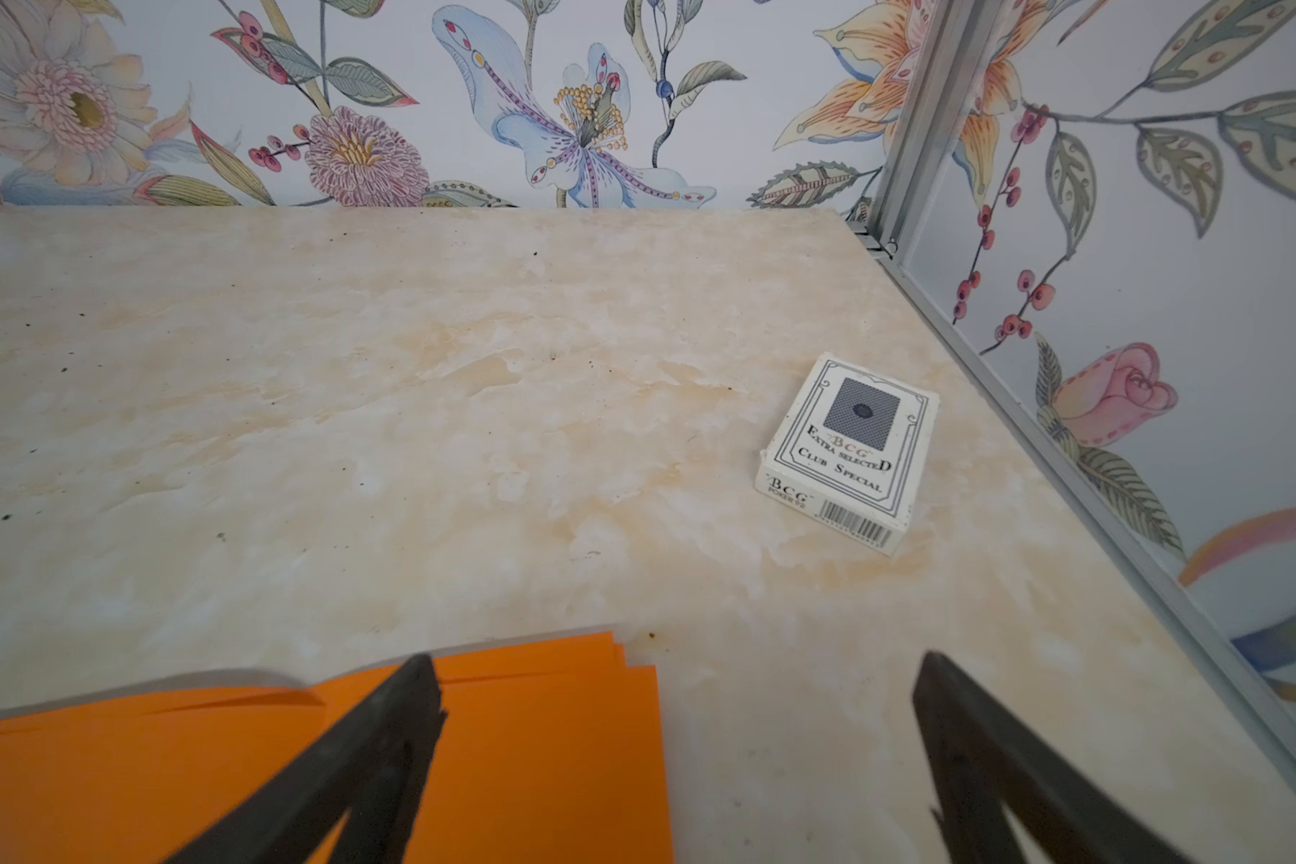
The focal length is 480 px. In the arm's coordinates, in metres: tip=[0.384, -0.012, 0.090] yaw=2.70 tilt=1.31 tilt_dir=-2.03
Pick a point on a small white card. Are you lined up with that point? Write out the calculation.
Small white card: pixel (847, 448)
Spot straight below the gripper: (665, 793)
Error right in the picture: about 0.084 m
Error up in the picture: about 0.127 m
Picture right, in the arm's axes = (cos(yaw), sin(yaw)) = (cos(2.70), sin(2.70)) = (-0.904, 0.427)
Picture up, in the arm's axes = (-sin(yaw), cos(yaw)) = (-0.427, -0.904)
Move = error right * picture right + error up * picture up = 0.084 * (-0.904, 0.427) + 0.127 * (-0.427, -0.904) = (-0.130, -0.079) m
Goal = tip + move = (0.384, -0.012) + (-0.130, -0.079) = (0.254, -0.091) m
Length of the move = sqrt((-0.130)^2 + (-0.079)^2) = 0.152 m
Lined up (within 0.02 m)? 0.152 >= 0.02, so no
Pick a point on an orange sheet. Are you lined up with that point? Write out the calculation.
Orange sheet: pixel (127, 772)
Spot straight below the gripper: (665, 793)
Error right in the picture: about -0.152 m
Error up in the picture: about 0.000 m
Picture right, in the arm's axes = (cos(yaw), sin(yaw)) = (cos(2.70), sin(2.70)) = (-0.904, 0.427)
Picture up, in the arm's axes = (-sin(yaw), cos(yaw)) = (-0.427, -0.904)
Move = error right * picture right + error up * picture up = -0.152 * (-0.904, 0.427) + 0.000 * (-0.427, -0.904) = (0.137, -0.065) m
Goal = tip + move = (0.384, -0.012) + (0.137, -0.065) = (0.521, -0.077) m
Length of the move = sqrt(0.137^2 + (-0.065)^2) = 0.152 m
Lined up (within 0.02 m)? 0.152 >= 0.02, so no
